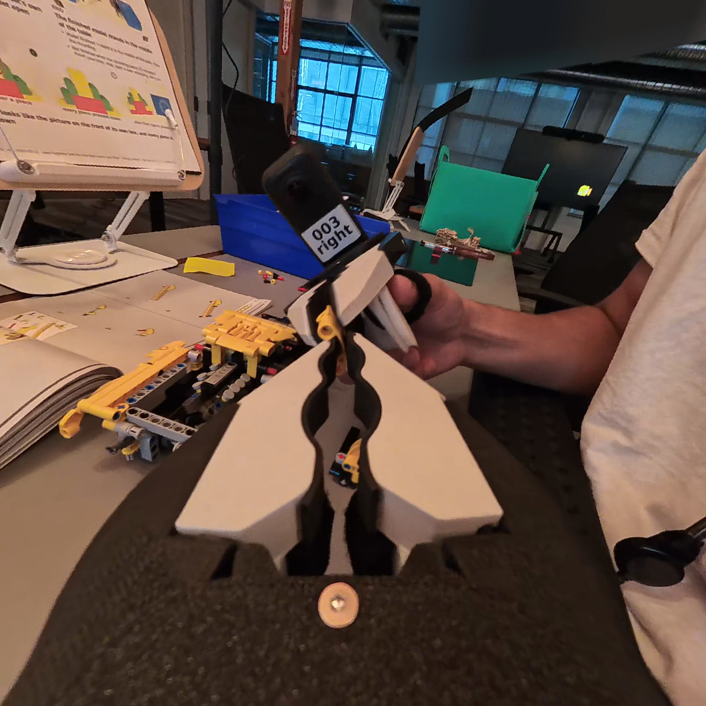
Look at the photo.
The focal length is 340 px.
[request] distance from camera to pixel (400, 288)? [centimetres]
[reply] roughly 21.3 cm
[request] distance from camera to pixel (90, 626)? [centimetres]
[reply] roughly 4.8 cm
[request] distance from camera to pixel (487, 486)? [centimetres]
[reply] roughly 7.1 cm
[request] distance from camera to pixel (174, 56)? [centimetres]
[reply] roughly 400.7 cm
